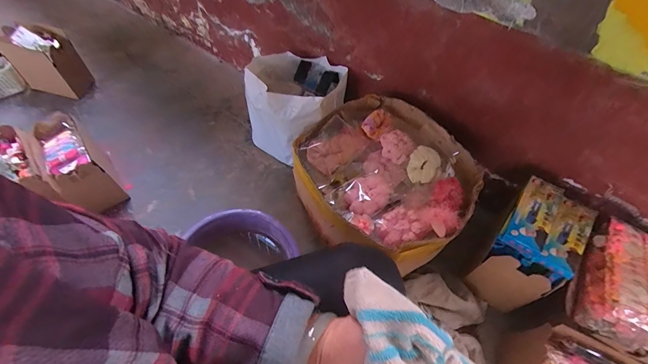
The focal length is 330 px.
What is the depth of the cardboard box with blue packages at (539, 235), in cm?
75.1
